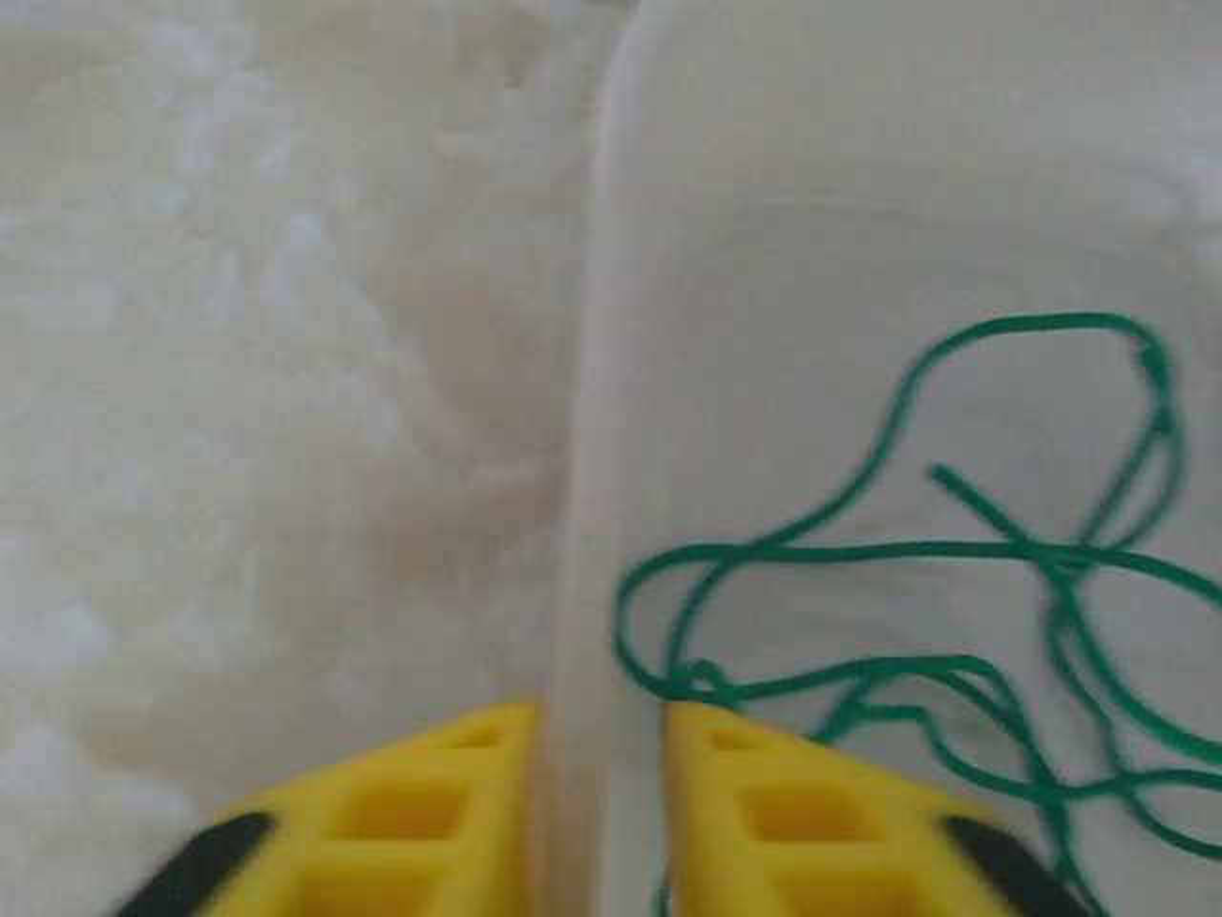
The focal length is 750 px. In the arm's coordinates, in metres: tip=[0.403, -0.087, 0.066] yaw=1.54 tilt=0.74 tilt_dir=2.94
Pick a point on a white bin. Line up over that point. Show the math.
White bin: pixel (590, 383)
Where the gripper would land: (562, 717)
Error right in the picture ≈ 0.005 m
Error up in the picture ≈ 0.066 m
Picture right, in the arm's axes = (cos(yaw), sin(yaw)) = (cos(1.54), sin(1.54)) = (0.031, 1.000)
Picture up, in the arm's axes = (-sin(yaw), cos(yaw)) = (-1.000, 0.031)
Move = error right × picture right + error up × picture up = 0.005 × (0.031, 1.000) + 0.066 × (-1.000, 0.031) = (-0.066, 0.007) m
Goal = tip + move = (0.403, -0.087) + (-0.066, 0.007) = (0.337, -0.080) m
Length of the move = √((-0.066)² + 0.007²) = 0.066 m
Lined up already (within 0.02 m)? 0.066 ≥ 0.02, so no
